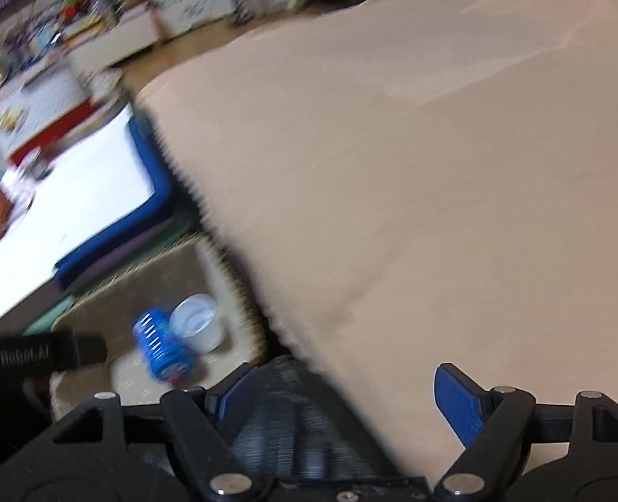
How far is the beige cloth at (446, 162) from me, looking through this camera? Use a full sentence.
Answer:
From the lens, the beige cloth at (446, 162) is about 0.325 m away.
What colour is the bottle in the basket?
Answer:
Blue
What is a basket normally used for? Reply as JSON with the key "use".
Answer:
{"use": "holding or storing items"}
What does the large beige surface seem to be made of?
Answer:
Fabric
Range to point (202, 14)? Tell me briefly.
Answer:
The camera's distance to point (202, 14) comes out to 2.450 m.
